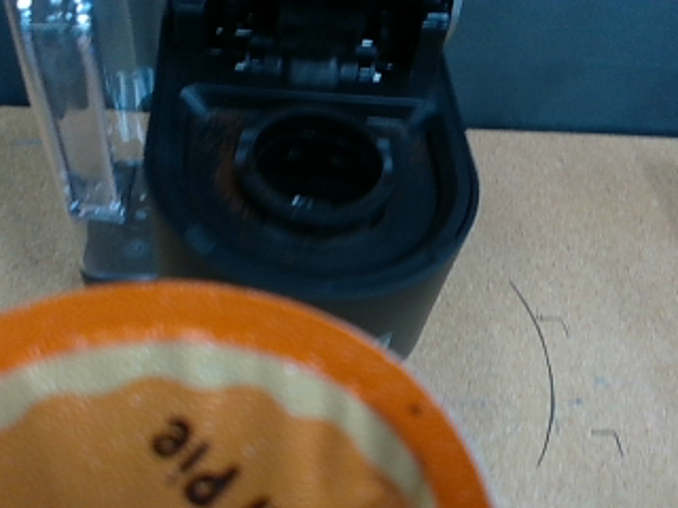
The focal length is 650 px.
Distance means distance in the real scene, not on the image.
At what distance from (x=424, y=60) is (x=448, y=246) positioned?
0.293 feet

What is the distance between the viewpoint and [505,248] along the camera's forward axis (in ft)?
1.899

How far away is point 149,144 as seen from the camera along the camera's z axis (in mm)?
223

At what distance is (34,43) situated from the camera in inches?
10.58

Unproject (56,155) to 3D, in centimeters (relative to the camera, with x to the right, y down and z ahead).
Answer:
(-14.3, -4.8, 31.9)

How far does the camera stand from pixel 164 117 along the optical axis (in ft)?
0.756

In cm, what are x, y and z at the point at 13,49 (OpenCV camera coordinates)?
(-28.8, -17.5, 56.1)

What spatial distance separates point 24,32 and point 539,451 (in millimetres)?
407

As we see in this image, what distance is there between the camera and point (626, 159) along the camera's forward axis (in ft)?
2.231

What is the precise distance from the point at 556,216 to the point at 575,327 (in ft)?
0.398

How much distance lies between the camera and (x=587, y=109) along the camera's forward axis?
0.700 m

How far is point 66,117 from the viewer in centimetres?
30.0

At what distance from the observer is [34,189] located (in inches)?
21.14

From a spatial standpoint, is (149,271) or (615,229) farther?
(615,229)

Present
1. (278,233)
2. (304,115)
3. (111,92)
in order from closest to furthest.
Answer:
(278,233)
(304,115)
(111,92)

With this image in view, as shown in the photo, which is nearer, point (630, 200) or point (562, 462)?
point (562, 462)

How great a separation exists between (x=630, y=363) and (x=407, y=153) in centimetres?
36.1

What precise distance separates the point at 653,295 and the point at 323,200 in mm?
422

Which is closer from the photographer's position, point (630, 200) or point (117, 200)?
point (117, 200)

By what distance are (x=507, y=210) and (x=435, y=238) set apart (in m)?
0.405

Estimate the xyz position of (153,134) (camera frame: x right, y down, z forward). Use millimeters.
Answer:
(-68, -41, 226)

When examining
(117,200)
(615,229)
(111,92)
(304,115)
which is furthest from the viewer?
(615,229)

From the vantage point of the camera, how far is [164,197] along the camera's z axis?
0.688ft
